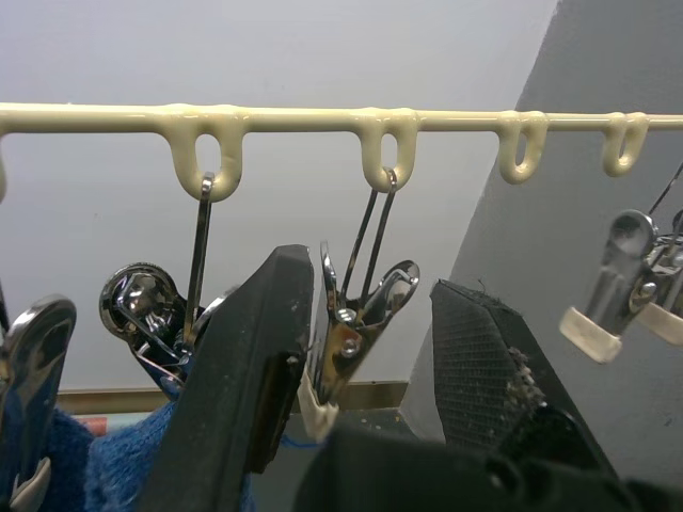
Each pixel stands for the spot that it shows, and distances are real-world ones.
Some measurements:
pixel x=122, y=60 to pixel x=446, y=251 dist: 678 mm.
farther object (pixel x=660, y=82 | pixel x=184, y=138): Pixel x=660, y=82.
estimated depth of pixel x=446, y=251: 897 mm.
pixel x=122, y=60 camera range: 607 mm.
